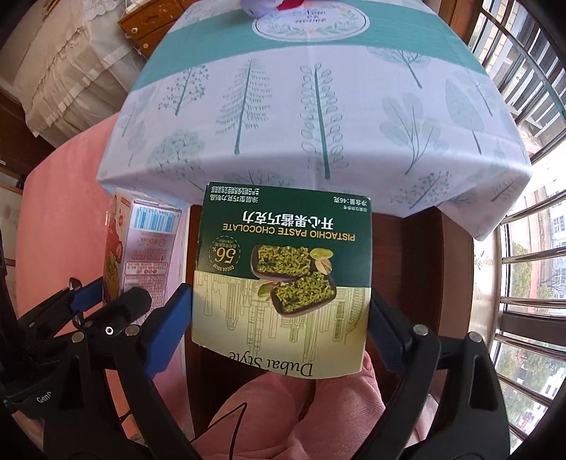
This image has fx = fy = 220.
[request] Estimate depth: the spot at pixel [139, 268].
A. 5.1 inches
B. 9.9 inches
C. 3.6 inches
D. 7.1 inches
[reply] A. 5.1 inches
[request] How far from the camera would you say the spot at pixel [408, 75] is?
A. 1.0 inches
B. 1.9 inches
C. 3.8 inches
D. 7.4 inches
[reply] D. 7.4 inches
[request] Distance of the spot at pixel [383, 237] from the lens?
A. 30.7 inches
B. 6.4 inches
C. 14.1 inches
D. 67.0 inches
[reply] A. 30.7 inches
[request] Give the depth of the spot at pixel [345, 139] relative to the camera.
A. 7.4 inches
B. 4.2 inches
[reply] A. 7.4 inches
[request] Looking at this photo, what's the depth of the spot at pixel [405, 335]?
A. 2.6 inches
B. 1.3 inches
C. 1.8 inches
D. 0.9 inches
[reply] A. 2.6 inches
[request] What's the camera's distance to the spot at pixel [303, 176]?
A. 33.0 inches
B. 63.2 inches
C. 17.2 inches
D. 9.0 inches
[reply] D. 9.0 inches
[request] Camera-to-spot at pixel [286, 129] range?
A. 8.0 inches
B. 12.7 inches
[reply] A. 8.0 inches
[request] Length of the straight line joining the spot at pixel [303, 176] and the spot at pixel [405, 335]?
A. 11.2 inches
B. 7.4 inches
[reply] B. 7.4 inches
